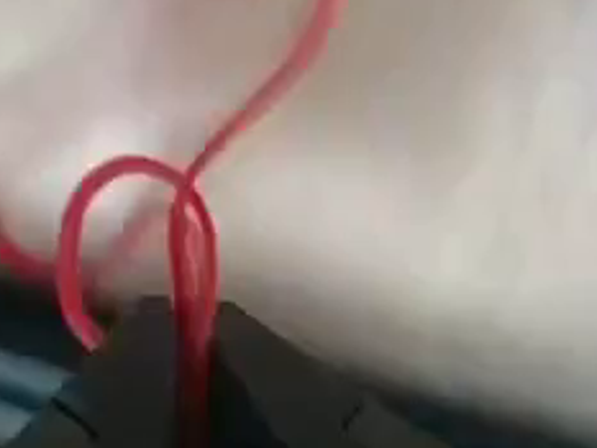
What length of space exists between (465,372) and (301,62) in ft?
0.194

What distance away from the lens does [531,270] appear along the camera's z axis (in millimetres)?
128

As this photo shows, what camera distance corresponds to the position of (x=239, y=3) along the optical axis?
110 millimetres

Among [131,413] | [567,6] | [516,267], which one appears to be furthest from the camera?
[516,267]

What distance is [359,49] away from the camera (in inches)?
4.40

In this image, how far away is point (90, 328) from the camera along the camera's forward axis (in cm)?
14.5

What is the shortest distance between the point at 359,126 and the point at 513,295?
0.116 feet

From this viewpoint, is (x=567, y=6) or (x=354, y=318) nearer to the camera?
(x=567, y=6)

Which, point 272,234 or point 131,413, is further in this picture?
point 272,234

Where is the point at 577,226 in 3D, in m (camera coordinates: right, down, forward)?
(0.037, 0.000, 0.123)

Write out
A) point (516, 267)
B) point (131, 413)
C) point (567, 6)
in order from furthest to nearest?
point (516, 267)
point (567, 6)
point (131, 413)

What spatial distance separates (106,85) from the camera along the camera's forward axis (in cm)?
12.0

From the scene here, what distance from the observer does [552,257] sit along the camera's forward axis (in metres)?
0.127

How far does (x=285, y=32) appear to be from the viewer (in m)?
0.112

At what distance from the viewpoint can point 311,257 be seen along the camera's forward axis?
0.436 feet

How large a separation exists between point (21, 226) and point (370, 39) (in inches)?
2.64

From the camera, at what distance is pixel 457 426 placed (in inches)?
5.81

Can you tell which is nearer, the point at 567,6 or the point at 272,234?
the point at 567,6

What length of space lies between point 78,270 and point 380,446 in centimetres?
8.4

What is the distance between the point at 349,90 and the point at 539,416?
0.065 m

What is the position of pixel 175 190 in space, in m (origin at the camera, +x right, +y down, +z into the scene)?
(-0.019, -0.005, 0.129)

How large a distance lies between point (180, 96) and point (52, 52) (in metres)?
0.020

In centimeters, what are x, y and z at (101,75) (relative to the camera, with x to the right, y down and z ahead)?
(-2.9, -2.2, 11.9)
